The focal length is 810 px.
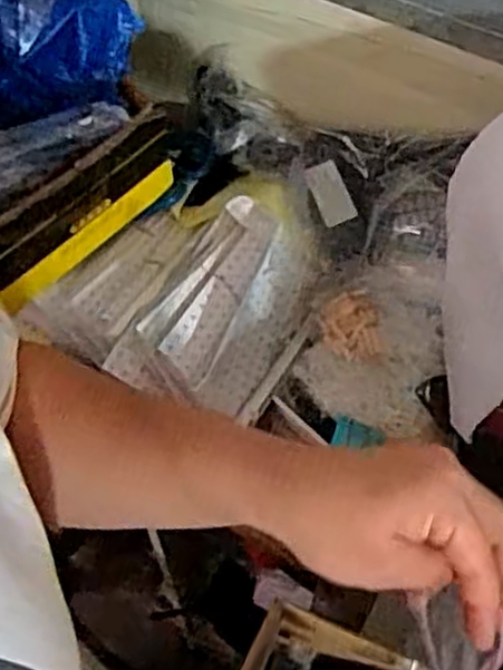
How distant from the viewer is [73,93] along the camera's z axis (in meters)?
0.729

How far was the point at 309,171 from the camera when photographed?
76.3 centimetres

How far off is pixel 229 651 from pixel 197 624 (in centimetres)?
5.2

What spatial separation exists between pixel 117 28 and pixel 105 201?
155 millimetres

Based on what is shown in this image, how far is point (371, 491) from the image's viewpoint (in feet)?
1.168

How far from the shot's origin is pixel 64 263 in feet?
2.345

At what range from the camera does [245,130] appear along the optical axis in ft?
2.599

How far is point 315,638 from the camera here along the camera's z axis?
0.505m

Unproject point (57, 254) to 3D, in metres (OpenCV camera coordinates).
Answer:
(-0.166, -0.071, 0.705)

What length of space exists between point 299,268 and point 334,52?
0.652 feet

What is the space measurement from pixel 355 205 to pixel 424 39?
159 millimetres

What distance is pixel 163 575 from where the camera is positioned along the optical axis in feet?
3.450

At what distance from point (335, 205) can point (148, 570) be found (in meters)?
0.576

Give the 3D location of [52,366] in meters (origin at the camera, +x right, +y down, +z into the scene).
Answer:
(-0.108, 0.016, 0.455)

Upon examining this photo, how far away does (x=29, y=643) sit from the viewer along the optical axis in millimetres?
314

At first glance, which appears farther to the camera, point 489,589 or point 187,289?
point 187,289

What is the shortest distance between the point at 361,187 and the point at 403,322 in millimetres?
135

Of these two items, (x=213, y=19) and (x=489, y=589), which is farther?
(x=213, y=19)

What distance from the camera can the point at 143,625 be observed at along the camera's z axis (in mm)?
1020

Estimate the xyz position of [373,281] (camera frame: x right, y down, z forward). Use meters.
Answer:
(0.111, -0.050, 0.724)
